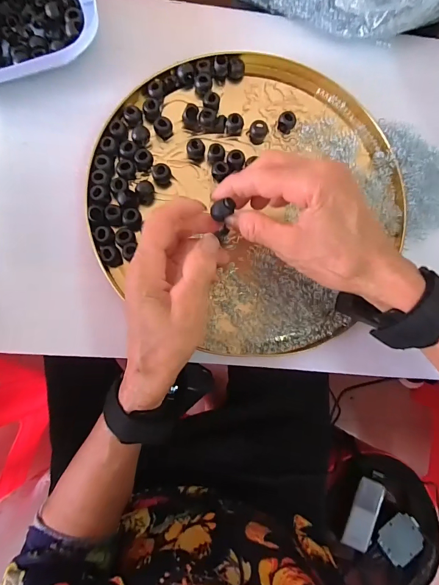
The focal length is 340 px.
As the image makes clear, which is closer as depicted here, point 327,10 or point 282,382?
point 327,10

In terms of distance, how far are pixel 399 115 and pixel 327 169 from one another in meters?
0.236

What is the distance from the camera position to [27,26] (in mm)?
316

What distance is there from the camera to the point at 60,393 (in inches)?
20.69

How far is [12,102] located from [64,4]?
10.2 centimetres

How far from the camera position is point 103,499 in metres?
0.281

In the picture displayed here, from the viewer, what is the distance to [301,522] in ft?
1.381

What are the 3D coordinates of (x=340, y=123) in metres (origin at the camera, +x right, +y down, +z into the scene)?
(0.123, -0.172, 0.347)

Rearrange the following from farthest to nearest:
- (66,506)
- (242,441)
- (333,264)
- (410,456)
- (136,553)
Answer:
1. (410,456)
2. (242,441)
3. (136,553)
4. (66,506)
5. (333,264)

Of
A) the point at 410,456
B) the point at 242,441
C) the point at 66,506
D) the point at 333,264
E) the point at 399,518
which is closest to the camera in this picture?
the point at 333,264

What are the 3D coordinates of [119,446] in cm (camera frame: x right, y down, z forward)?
(-8.0, 12.3, 27.3)

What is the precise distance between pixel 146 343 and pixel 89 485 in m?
0.137

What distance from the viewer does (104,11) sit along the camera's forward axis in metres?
0.339

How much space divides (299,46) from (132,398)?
39.4 centimetres

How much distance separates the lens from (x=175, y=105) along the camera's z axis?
0.341m

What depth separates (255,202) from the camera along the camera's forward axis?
272 millimetres

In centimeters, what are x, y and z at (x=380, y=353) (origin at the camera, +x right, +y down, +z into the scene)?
(14.7, 5.6, 31.3)

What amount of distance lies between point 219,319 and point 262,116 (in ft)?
0.689

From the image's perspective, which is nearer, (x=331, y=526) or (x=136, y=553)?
(x=136, y=553)

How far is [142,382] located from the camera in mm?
243

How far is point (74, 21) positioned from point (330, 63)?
26.0cm

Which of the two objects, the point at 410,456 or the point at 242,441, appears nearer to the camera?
the point at 242,441

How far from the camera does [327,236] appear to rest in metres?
0.216
